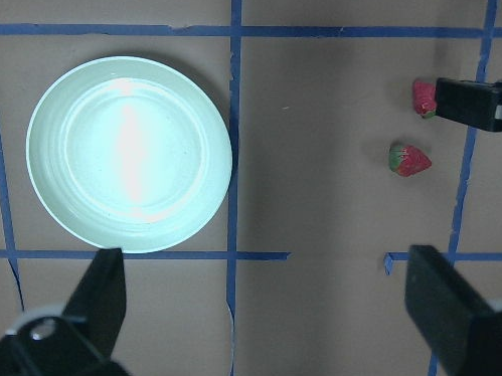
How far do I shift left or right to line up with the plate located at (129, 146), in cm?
left 11.9 cm
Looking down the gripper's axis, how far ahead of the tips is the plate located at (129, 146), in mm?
about 306 mm
